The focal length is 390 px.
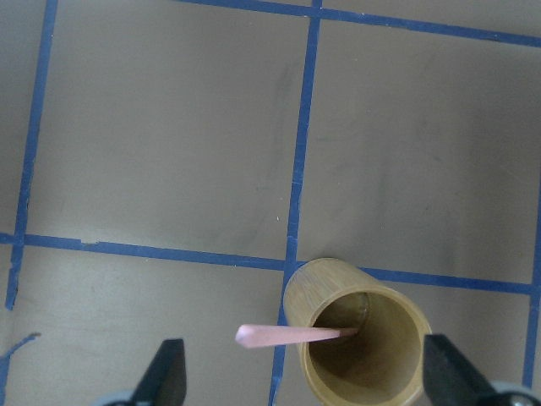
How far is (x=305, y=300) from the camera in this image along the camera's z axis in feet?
0.87

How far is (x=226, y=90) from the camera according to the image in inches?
14.18

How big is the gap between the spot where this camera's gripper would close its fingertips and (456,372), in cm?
6.1

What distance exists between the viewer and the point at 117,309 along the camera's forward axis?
1.155 feet

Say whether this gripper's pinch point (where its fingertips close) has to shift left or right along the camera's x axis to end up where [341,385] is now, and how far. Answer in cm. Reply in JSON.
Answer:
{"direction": "right", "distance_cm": 3.5}

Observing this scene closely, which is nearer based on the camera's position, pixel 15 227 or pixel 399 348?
pixel 399 348

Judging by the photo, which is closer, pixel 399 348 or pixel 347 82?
pixel 399 348

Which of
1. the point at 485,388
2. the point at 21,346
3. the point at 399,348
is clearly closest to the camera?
the point at 485,388

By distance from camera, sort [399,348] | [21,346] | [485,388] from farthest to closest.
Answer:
[21,346], [399,348], [485,388]

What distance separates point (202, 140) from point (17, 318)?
0.23m

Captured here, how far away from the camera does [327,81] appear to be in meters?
0.36

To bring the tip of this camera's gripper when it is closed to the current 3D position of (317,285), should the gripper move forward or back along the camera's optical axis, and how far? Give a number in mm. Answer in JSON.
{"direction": "forward", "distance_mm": 111}

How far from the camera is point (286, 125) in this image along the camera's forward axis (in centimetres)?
36.2

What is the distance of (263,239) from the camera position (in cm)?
35.9

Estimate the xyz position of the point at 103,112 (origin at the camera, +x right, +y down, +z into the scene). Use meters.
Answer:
(-0.152, -0.082, 0.355)

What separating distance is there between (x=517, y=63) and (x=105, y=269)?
1.407 feet

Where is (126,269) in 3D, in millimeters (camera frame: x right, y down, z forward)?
(-131, 59, 353)

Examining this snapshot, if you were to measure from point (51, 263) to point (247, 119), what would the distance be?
8.58 inches

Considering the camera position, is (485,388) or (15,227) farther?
(15,227)

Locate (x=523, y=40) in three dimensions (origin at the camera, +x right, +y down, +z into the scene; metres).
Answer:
(0.240, -0.155, 0.372)

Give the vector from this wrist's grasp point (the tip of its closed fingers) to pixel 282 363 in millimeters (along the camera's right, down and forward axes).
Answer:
(-2, 88, 197)

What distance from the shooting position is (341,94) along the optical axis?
0.36 metres

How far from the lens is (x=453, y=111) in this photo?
36.8 cm

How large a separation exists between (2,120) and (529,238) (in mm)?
496

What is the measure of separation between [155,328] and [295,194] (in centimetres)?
17.4

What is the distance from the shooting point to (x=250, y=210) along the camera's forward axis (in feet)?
1.18

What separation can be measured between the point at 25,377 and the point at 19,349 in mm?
25
